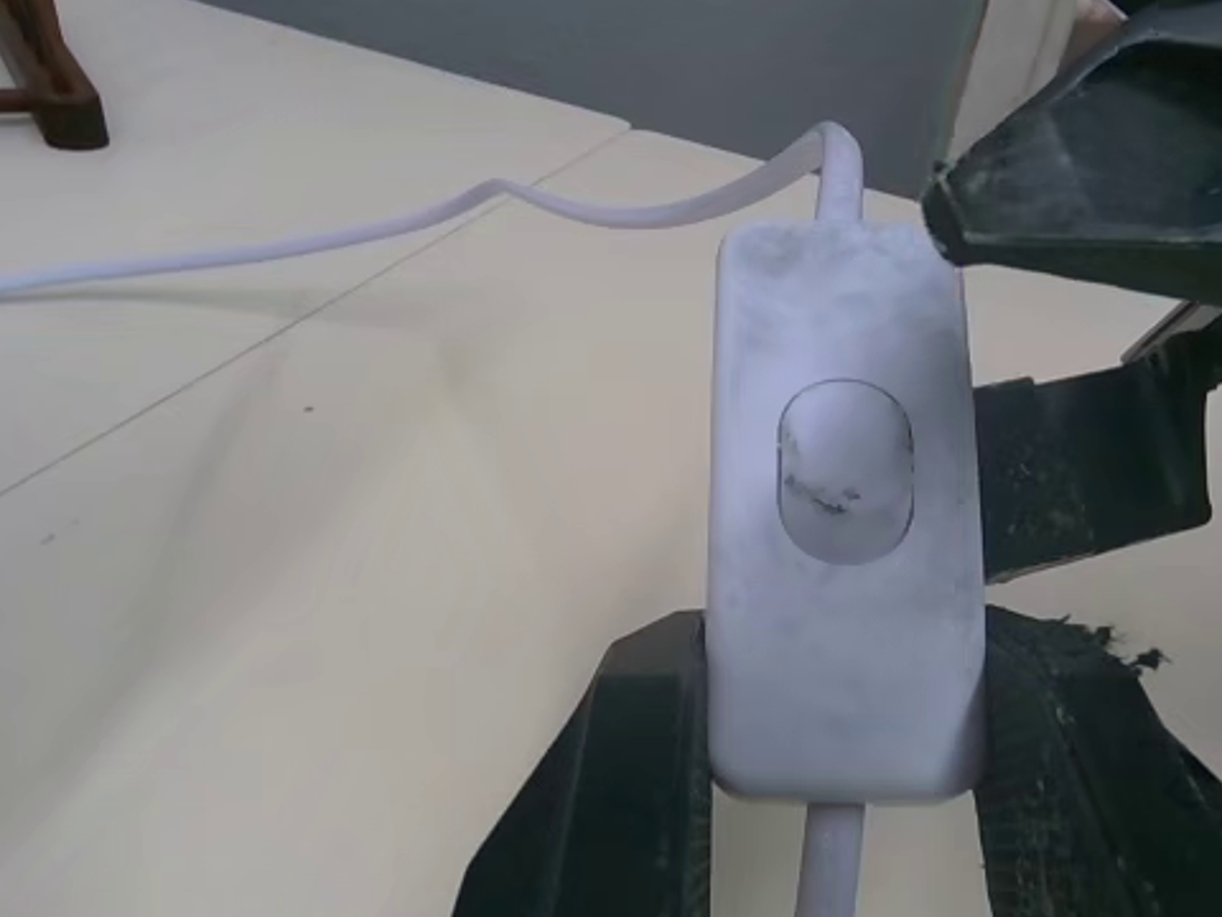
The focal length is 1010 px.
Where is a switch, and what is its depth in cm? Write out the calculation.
Pixel: (846, 533)
Opposite edges: (845, 380), (845, 564)
Size in the image = 564 - 380 = 184 px
Actual size: about 1.7 cm
Depth = focal length * actual size / size in the image = 1010 * 1.7 / 184 = 9.3 cm
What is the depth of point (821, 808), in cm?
9.0
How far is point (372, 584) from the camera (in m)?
0.247
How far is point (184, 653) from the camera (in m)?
0.222
